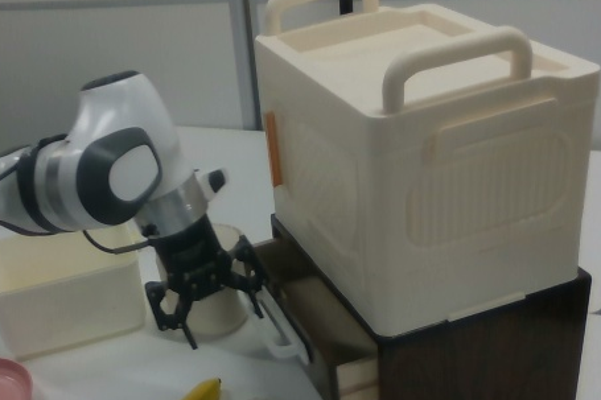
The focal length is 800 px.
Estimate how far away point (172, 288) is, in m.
0.972
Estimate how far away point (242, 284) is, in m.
0.986
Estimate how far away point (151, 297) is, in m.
0.970
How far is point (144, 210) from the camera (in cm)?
89.4
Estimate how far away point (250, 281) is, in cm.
100.2
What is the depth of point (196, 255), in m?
0.931
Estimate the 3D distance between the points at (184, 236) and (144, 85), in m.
0.173
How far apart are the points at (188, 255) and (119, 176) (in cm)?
15.8
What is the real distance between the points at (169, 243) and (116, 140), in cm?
15.4
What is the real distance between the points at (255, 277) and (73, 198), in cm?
28.6
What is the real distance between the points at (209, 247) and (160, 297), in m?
0.091
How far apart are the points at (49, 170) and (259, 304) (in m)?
0.327
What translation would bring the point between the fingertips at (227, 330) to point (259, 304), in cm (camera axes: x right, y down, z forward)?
4.0, -3.4, -1.6
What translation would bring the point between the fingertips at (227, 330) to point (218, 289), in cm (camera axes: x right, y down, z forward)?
-1.1, -5.1, -4.1
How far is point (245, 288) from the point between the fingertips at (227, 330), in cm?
6.8
